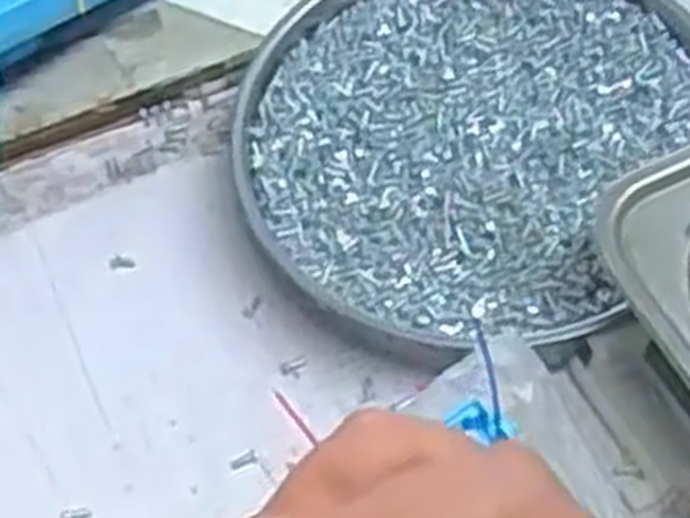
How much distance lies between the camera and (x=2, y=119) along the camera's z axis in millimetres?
370

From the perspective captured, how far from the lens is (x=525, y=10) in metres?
0.368

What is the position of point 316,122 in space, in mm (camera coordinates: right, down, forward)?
(-8, -39, 354)

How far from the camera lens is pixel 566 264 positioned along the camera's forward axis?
321mm

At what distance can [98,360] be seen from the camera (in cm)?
33.7

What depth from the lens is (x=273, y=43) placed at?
1.177 feet

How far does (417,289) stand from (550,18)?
9.9cm

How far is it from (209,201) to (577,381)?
0.392ft

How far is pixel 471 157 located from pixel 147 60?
107 millimetres

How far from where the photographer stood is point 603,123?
34.4 centimetres

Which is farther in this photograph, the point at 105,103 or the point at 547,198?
the point at 105,103

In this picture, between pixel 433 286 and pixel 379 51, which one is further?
pixel 379 51

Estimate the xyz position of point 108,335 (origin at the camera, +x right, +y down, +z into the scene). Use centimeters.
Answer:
(-6.5, 2.1, 34.1)

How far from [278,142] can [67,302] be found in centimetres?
7.4

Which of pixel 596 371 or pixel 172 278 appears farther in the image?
pixel 172 278

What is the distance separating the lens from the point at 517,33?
1.205 ft

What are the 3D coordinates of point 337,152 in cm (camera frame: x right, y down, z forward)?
(-0.2, -3.1, 35.2)

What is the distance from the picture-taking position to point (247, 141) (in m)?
0.347

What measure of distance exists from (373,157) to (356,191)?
13mm

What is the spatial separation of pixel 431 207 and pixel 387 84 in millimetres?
46

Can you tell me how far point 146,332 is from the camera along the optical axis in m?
0.340
